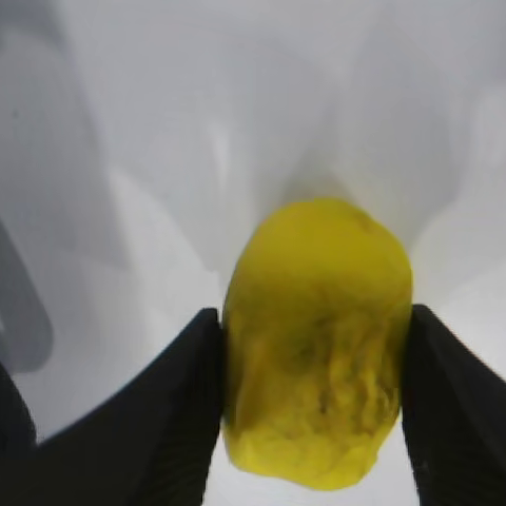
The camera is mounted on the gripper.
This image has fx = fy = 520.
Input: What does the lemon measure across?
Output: 3.9 cm
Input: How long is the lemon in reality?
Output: 6.4 cm
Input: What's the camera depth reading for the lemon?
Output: 10.7 cm
